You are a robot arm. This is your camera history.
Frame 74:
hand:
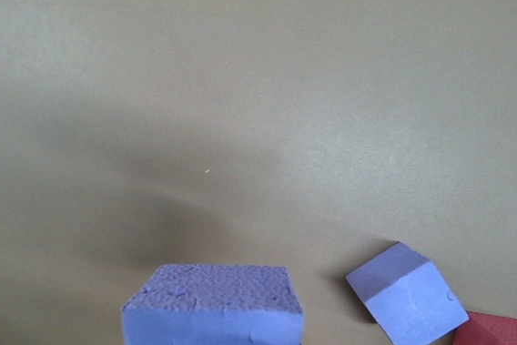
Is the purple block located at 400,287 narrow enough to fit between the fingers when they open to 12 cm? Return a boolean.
True
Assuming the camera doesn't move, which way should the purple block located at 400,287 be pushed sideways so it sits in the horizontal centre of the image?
Left.
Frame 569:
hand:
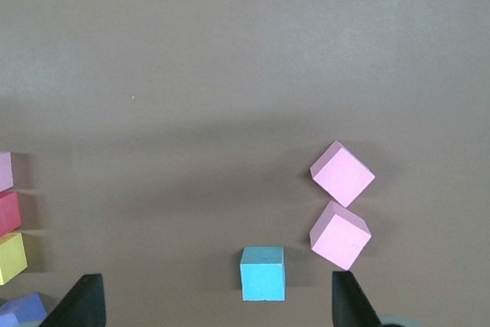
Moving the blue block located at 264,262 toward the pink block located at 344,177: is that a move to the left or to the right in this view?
Right.
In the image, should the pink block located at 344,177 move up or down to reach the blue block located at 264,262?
Down.
